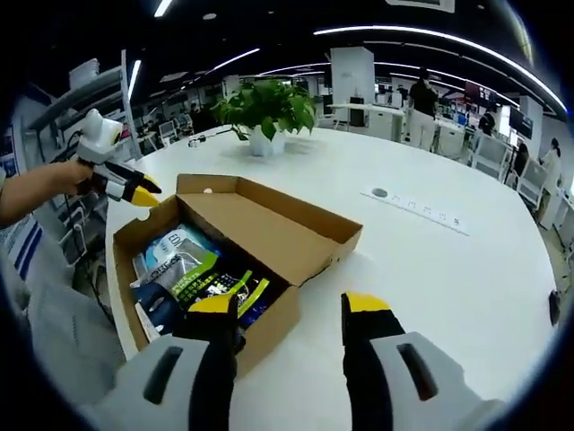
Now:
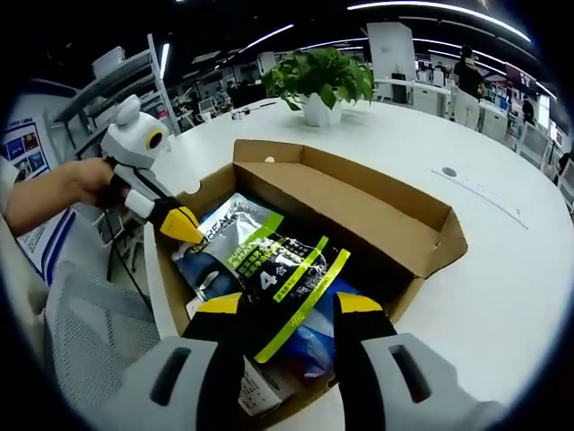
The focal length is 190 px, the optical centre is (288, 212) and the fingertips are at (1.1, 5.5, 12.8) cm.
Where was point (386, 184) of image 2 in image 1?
[305, 210]
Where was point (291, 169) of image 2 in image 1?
[225, 199]
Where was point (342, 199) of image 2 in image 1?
[257, 225]
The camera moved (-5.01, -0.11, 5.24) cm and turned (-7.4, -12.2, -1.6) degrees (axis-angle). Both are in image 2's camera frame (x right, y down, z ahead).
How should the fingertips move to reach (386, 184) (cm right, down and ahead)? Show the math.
Match in image 1: (305, 210)
Lens distortion: too large to triangulate
Estimated depth ≈ 25.1 cm
Right of the camera ≈ 14.4 cm
Down from the camera ≈ -4.1 cm
From the fingertips = (right, down, depth) - fingertips = (14.4, -4.1, 25.1) - (1.1, 5.5, 12.8) = (13.3, -9.6, 12.3) cm
Between the fingers? no
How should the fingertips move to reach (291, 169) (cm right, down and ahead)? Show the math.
Match in image 1: (225, 199)
Lens distortion: too large to triangulate
Estimated depth ≈ 31.4 cm
Right of the camera ≈ 0.5 cm
Down from the camera ≈ -7.3 cm
From the fingertips = (right, down, depth) - fingertips = (0.5, -7.3, 31.4) - (1.1, 5.5, 12.8) = (-0.6, -12.8, 18.6) cm
Between the fingers? no
